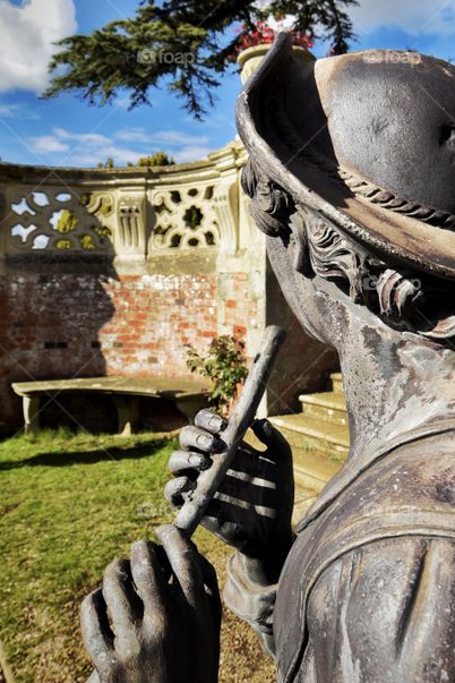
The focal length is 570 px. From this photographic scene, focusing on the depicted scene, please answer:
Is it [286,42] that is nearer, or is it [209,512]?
[286,42]

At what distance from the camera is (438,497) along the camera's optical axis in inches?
33.6

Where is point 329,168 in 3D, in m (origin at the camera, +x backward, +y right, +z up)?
(-1.03, 0.19, 0.33)

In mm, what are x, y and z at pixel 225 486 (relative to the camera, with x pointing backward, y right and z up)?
(-1473, 9, -321)

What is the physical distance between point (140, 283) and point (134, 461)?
2.35 meters

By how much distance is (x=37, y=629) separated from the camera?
4.18 m

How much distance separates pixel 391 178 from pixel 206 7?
9282 mm

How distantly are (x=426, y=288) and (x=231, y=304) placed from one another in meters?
6.11

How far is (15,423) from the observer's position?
26.5 ft

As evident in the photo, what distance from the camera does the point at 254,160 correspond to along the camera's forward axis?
107 cm

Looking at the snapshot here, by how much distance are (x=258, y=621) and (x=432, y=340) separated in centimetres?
87

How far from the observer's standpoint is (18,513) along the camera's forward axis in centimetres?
579

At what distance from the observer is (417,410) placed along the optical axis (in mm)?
1042

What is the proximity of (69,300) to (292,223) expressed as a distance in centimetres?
727

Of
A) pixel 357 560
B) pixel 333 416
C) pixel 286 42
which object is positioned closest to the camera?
pixel 357 560

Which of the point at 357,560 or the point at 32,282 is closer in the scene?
the point at 357,560

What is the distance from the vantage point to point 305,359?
6574mm

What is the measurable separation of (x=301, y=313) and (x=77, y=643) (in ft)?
11.1

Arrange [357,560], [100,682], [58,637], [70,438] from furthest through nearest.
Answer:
[70,438] → [58,637] → [100,682] → [357,560]

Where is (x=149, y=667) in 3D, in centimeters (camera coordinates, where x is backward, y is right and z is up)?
(-120, -12, -55)

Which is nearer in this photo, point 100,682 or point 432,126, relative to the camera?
point 432,126

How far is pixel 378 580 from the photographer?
2.75 ft

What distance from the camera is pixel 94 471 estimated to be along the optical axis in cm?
669
